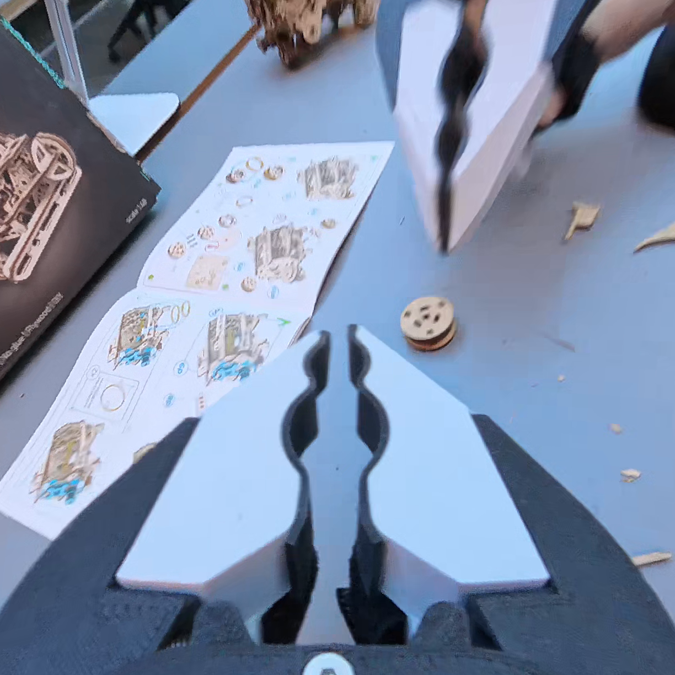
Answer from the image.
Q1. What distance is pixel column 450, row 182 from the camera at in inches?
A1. 6.7 inches

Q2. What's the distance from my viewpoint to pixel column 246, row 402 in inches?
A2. 3.9 inches

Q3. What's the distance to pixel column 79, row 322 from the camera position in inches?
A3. 12.3 inches

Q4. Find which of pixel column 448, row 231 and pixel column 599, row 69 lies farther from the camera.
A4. pixel column 599, row 69

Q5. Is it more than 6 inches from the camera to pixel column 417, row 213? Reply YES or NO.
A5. YES

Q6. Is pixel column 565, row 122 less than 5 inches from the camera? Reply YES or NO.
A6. NO

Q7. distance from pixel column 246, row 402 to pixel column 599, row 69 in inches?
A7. 13.2 inches

